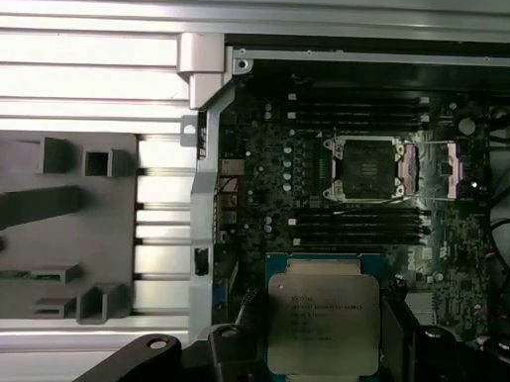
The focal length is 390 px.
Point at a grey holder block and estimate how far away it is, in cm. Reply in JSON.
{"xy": [7, 209], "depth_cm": 31.3}
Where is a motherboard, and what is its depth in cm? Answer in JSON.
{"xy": [333, 169], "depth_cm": 43.7}
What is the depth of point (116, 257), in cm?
43.6
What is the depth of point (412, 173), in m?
0.442
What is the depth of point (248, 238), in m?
0.433
